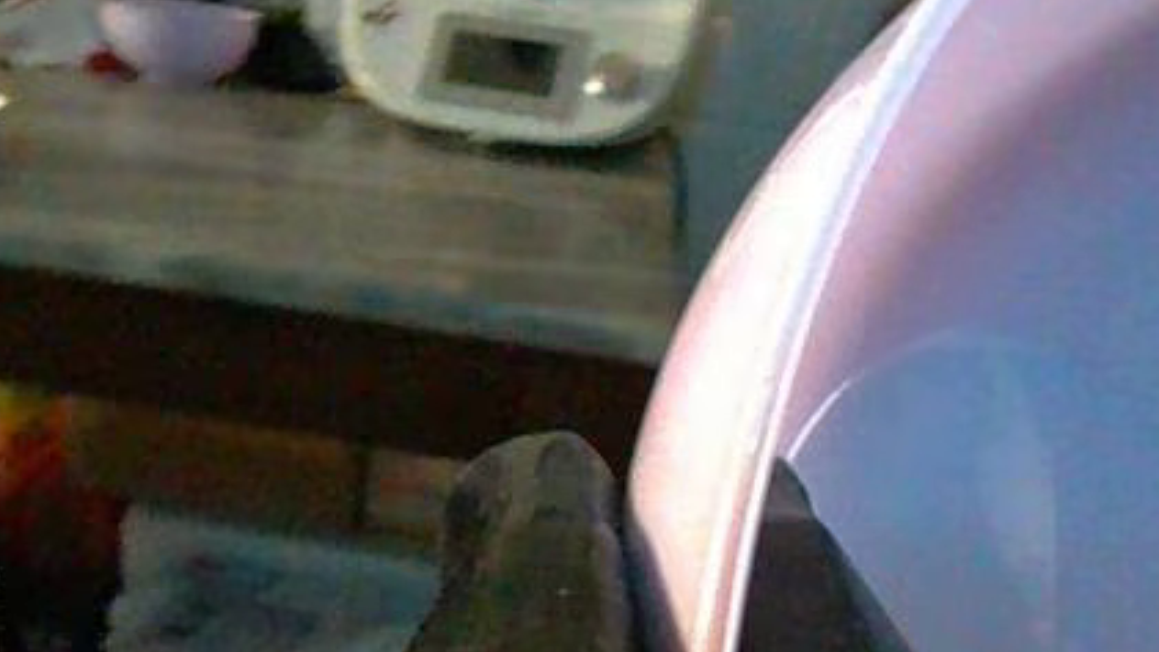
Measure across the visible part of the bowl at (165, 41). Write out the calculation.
Actual size: about 12.0 cm
Edges: (105, 33), (247, 52)
Size in the image = sqrt((247 - 105)^2 + (52 - 33)^2) = 143 px
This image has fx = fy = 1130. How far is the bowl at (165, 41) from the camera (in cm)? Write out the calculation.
Distance from the camera = focal length * actual size / size in the image = 1130 * 12.0 / 143 = 94.8 cm
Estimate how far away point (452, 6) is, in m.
0.888
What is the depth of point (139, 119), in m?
0.828
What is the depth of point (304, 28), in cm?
106.2
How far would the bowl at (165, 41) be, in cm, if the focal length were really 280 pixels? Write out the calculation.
Distance from the camera = focal length * actual size / size in the image = 280 * 12.0 / 143 = 23.5 cm
